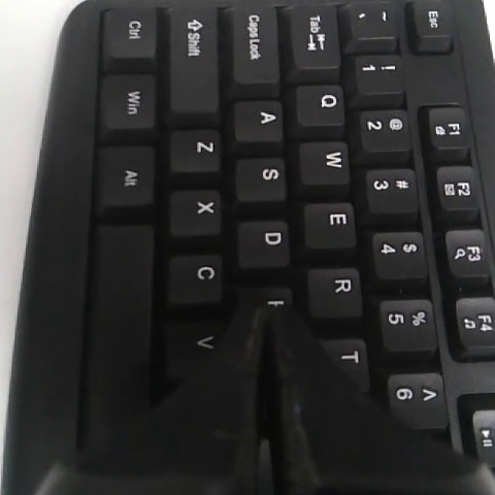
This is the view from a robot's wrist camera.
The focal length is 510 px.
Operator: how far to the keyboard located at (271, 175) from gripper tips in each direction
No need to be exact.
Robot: 0 cm to the right, 4 cm up and 4 cm forward
